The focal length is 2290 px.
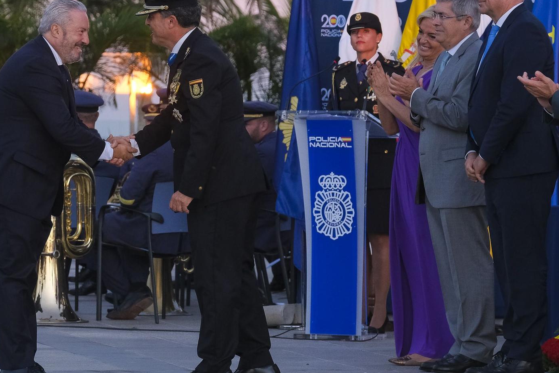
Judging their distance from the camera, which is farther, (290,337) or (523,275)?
(290,337)

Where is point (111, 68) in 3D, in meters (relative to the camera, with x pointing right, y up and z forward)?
(-2.98, 2.08, 40.53)

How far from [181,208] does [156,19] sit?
1039 mm

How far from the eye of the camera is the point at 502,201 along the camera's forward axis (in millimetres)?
11405

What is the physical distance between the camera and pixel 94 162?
38.3 ft

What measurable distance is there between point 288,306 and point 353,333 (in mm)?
1769

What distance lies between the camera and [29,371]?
35.9 feet

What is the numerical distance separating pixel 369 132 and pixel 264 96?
70.0ft

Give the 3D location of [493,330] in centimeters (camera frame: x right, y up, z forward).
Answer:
(115, -77, 1226)

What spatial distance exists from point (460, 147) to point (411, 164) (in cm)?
131

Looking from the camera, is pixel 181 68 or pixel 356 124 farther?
pixel 356 124

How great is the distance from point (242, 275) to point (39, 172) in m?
1.10

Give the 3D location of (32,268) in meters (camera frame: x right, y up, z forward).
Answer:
(-1.20, -0.40, 11.13)

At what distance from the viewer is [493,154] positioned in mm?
11261

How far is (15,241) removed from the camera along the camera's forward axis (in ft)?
36.0

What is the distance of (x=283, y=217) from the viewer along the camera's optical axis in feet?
61.6

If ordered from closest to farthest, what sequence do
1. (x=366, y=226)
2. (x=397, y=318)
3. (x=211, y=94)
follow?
(x=211, y=94), (x=397, y=318), (x=366, y=226)

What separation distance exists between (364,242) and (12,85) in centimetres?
439

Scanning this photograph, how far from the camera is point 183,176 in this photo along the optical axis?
1068 cm

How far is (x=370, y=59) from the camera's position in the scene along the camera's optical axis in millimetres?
16195

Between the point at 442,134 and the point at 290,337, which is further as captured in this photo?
the point at 290,337

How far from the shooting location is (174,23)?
1108 cm

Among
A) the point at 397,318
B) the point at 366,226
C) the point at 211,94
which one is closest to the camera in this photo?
the point at 211,94
